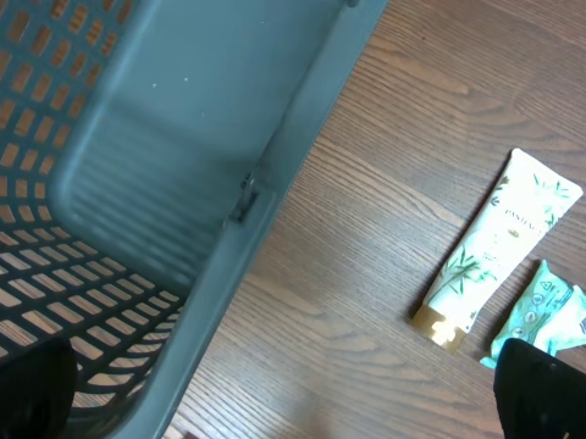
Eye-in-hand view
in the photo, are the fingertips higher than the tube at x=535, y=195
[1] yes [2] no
2
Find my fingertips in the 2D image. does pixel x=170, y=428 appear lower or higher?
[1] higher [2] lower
2
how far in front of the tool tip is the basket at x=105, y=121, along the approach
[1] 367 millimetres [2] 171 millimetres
1
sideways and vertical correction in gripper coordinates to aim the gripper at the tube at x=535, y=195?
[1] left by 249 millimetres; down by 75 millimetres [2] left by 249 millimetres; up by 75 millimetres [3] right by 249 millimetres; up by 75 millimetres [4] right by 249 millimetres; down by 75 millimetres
4
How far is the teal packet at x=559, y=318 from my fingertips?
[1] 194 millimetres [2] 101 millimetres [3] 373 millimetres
3
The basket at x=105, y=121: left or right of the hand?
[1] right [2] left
2
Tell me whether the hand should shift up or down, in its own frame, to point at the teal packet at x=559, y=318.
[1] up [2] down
2
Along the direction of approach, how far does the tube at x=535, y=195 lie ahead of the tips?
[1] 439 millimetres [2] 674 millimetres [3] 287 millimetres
3
